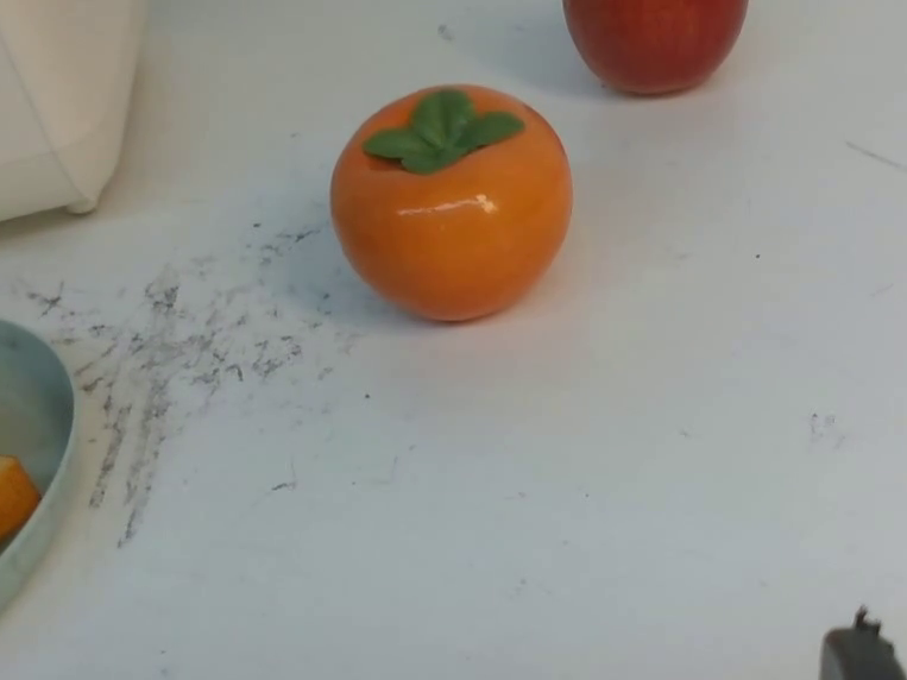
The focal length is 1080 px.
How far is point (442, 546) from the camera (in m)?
0.306
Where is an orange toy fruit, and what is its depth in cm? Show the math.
Location: (451, 177)
Edge pixels: (375, 289), (531, 108)
Apparent size = sqrt((531 - 375)^2 + (289 - 108)^2) = 239 px
True size ≈ 8.1 cm
Distance = focal length * true size / apparent size = 1080 * 8.1 / 239 = 36.6 cm
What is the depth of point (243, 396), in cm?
36.9
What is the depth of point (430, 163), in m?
0.350
